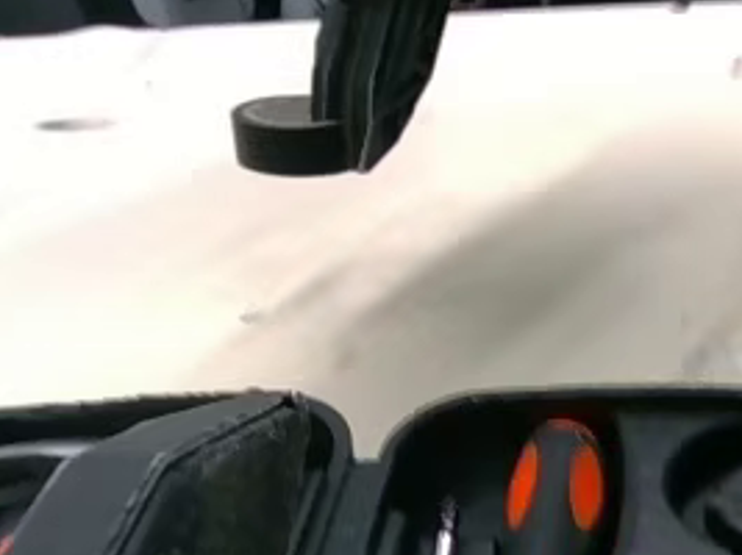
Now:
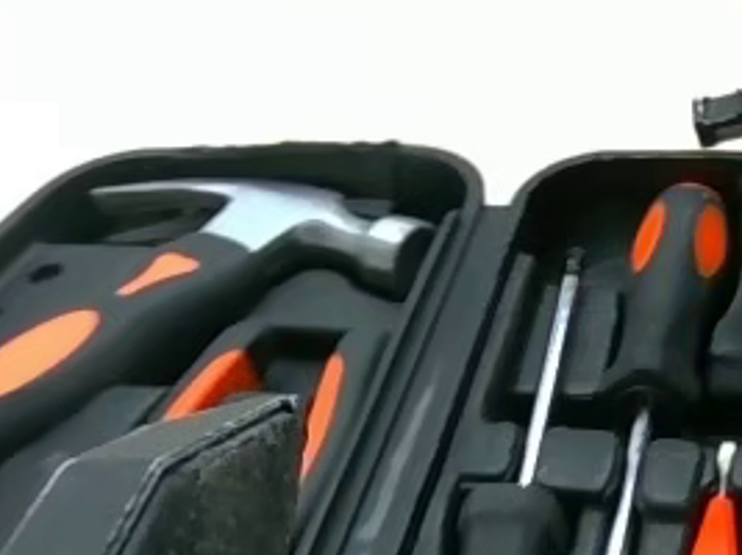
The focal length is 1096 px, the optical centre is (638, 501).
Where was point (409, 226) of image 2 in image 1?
hidden
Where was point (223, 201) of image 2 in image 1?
hidden
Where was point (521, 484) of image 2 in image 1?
out of view
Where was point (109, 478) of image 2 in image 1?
on the gripper
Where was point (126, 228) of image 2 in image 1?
out of view
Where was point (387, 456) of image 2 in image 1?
out of view
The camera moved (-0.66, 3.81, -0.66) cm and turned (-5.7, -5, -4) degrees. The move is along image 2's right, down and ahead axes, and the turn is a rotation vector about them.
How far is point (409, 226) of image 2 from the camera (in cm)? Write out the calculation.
Same point in image 1: hidden, so can't triangulate
Depth ≈ 29.7 cm
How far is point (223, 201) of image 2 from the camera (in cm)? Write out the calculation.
Same point in image 1: hidden, so can't triangulate
Depth ≈ 31.5 cm
